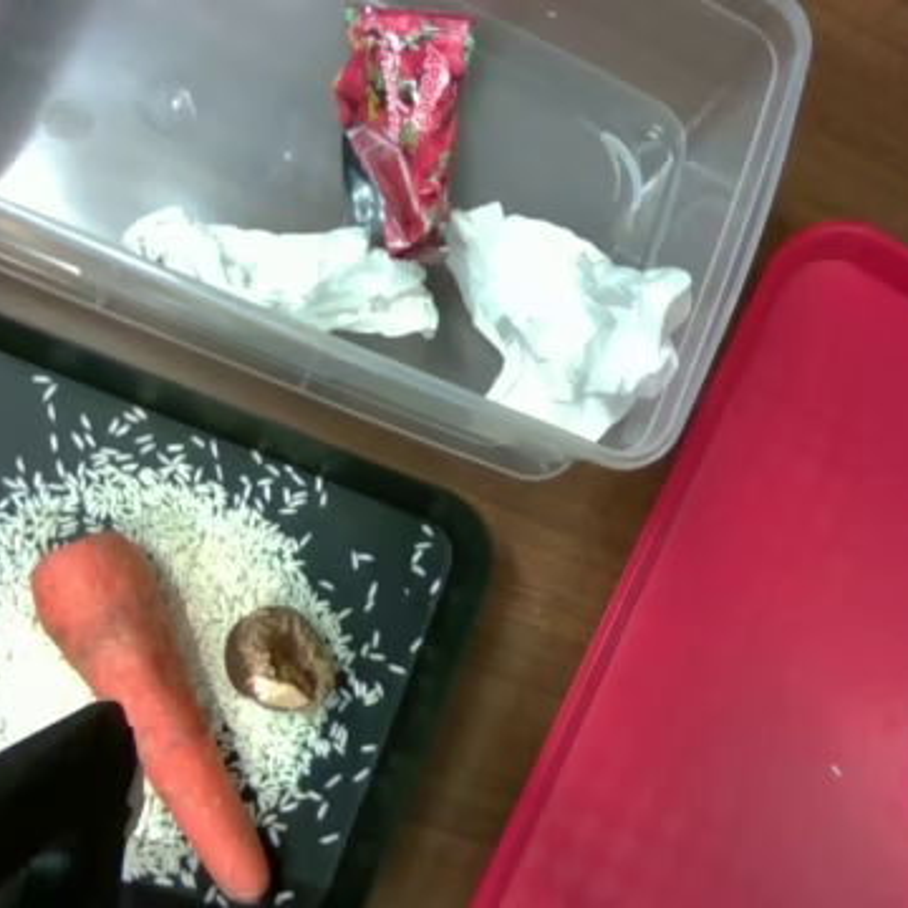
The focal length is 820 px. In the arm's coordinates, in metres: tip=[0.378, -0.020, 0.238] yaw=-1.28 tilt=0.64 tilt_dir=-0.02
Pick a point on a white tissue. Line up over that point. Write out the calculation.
White tissue: pixel (576, 314)
Going straight down, the gripper lands at: (405, 624)
Error right in the image ≈ 0.057 m
Error up in the image ≈ 0.119 m
Image right, in the arm's axes = (cos(yaw), sin(yaw)) = (cos(-1.28), sin(-1.28)) = (0.287, -0.958)
Image up, in the arm's axes = (-sin(yaw), cos(yaw)) = (0.958, 0.287)
Move = error right × image right + error up × image up = 0.057 × (0.287, -0.958) + 0.119 × (0.958, 0.287) = (0.130, -0.020) m
New position = tip + move = (0.378, -0.020) + (0.130, -0.020) = (0.508, -0.040) m
Length of the move = √(0.130² + (-0.020)²) = 0.132 m
Lined up before the move (within 0.02 m)? 0.132 ≥ 0.02, so no
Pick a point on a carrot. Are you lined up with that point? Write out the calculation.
Carrot: pixel (99, 606)
Going straight down, the gripper lands at: (405, 624)
Error right in the image ≈ -0.106 m
Error up in the image ≈ 0.009 m
Image right, in the arm's axes = (cos(yaw), sin(yaw)) = (cos(-1.28), sin(-1.28)) = (0.287, -0.958)
Image up, in the arm's axes = (-sin(yaw), cos(yaw)) = (0.958, 0.287)
Move = error right × image right + error up × image up = -0.106 × (0.287, -0.958) + 0.009 × (0.958, 0.287) = (-0.022, 0.104) m
New position = tip + move = (0.378, -0.020) + (-0.022, 0.104) = (0.356, 0.084) m
Length of the move = √((-0.022)² + 0.104²) = 0.106 m
Lined up (within 0.02 m)? 0.106 ≥ 0.02, so no
